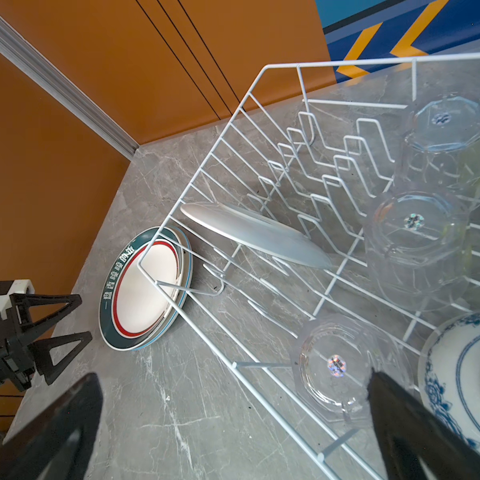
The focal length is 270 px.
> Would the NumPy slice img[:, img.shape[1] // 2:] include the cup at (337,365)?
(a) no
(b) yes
b
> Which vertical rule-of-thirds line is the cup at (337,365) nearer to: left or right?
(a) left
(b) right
b
